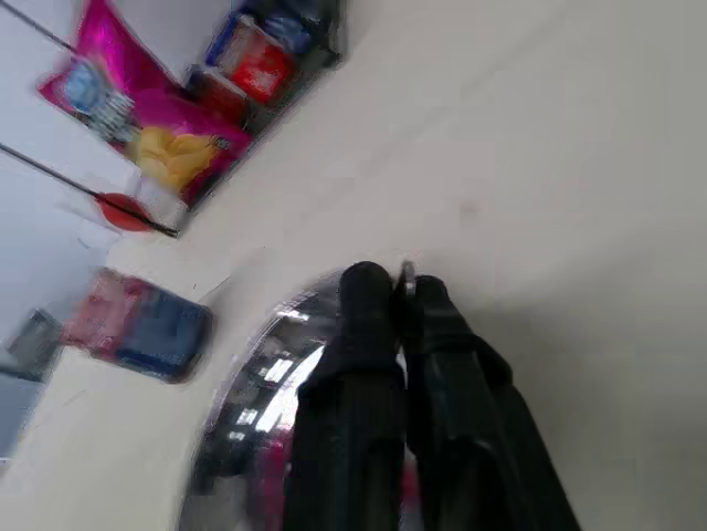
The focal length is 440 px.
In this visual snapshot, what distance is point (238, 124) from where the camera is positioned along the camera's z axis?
0.508 metres

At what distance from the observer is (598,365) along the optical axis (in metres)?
0.104

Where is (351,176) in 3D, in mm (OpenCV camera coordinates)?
(2, -53, 257)

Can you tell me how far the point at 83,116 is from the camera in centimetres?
43.2

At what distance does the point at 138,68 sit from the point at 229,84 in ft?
0.402

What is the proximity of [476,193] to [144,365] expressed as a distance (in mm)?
233

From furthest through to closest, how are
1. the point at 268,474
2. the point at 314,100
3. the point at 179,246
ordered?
the point at 179,246 → the point at 314,100 → the point at 268,474

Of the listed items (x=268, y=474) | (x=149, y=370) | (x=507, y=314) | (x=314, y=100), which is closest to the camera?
(x=507, y=314)

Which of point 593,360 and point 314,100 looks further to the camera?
point 314,100

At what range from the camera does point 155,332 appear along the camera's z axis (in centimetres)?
27.7

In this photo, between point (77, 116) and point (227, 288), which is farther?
point (77, 116)

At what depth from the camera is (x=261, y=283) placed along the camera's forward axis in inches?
11.26

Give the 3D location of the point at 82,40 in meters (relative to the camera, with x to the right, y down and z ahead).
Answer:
(-0.250, -0.213, 0.404)

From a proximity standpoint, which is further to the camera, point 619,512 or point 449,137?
point 449,137

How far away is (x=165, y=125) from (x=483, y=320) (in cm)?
40.1

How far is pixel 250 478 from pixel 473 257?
12.9 cm

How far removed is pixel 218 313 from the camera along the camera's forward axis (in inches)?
12.60

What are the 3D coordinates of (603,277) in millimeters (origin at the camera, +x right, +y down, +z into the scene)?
(68, 3, 114)

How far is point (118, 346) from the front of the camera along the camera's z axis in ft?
0.887

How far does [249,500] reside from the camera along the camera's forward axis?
17.6cm

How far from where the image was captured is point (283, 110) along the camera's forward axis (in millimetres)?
425

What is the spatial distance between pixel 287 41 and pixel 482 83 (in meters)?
0.291

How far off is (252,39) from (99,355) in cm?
31.8
